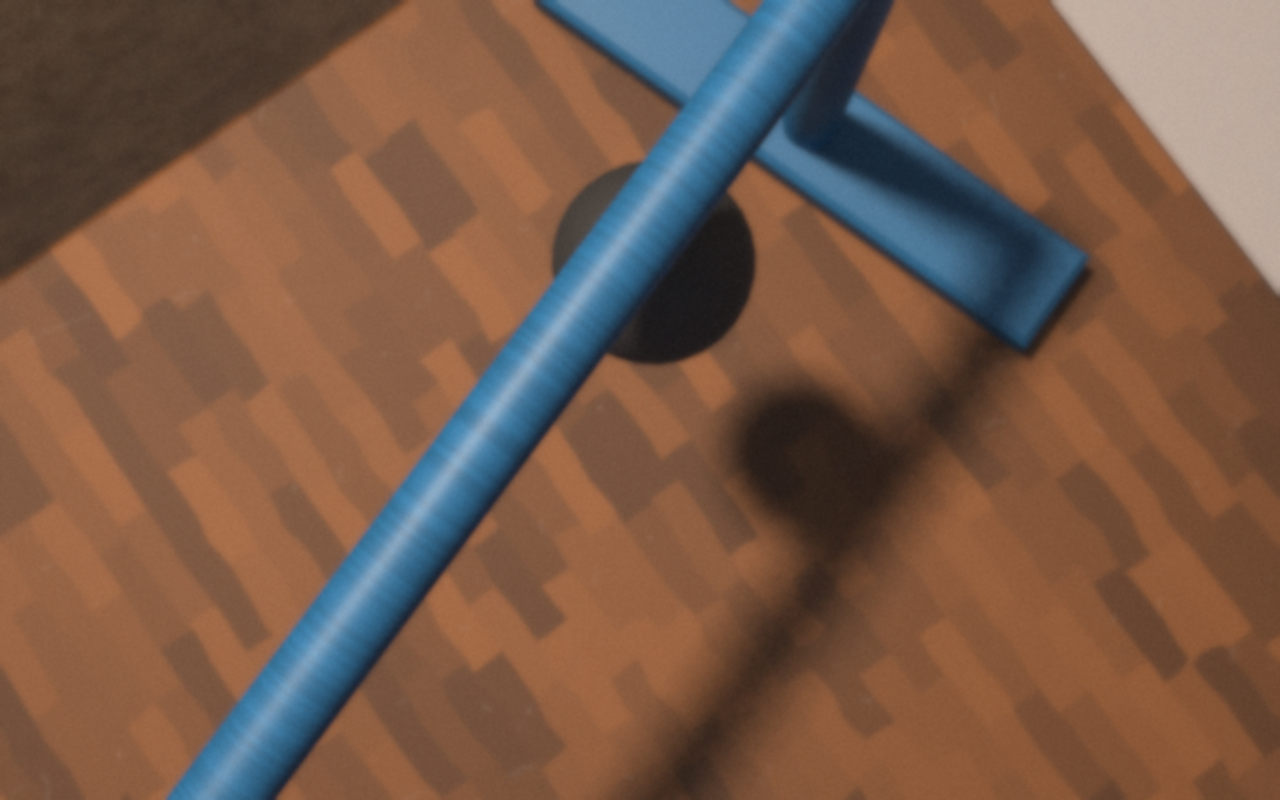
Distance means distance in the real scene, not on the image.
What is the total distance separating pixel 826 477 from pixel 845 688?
0.181 feet

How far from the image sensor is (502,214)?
17.20 inches

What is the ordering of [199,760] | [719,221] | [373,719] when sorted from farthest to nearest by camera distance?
1. [373,719]
2. [719,221]
3. [199,760]

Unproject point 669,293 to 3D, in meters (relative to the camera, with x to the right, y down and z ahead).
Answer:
(0.005, -0.020, 0.298)

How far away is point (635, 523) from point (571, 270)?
0.170 meters

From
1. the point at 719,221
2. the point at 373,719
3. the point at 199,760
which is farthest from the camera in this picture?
the point at 373,719

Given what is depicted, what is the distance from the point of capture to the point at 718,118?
0.268 meters

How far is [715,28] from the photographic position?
430 mm

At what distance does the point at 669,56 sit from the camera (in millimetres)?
429

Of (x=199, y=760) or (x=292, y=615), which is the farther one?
(x=292, y=615)

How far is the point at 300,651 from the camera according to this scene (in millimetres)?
260

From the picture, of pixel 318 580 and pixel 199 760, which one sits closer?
pixel 199 760

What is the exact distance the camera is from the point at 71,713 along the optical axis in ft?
1.389

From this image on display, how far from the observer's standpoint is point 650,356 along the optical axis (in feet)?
1.013

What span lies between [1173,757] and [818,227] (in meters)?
0.167

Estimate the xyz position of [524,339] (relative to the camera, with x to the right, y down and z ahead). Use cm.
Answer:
(-1.9, -1.0, 26.6)

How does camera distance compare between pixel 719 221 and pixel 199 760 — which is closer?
pixel 199 760

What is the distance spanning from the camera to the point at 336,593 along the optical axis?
0.261m

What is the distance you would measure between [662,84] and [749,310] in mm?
64

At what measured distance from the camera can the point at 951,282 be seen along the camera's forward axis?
423 millimetres

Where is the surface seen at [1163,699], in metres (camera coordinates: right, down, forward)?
(0.136, 0.078, 0.424)

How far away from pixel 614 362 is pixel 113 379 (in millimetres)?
133

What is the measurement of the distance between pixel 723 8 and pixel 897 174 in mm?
64
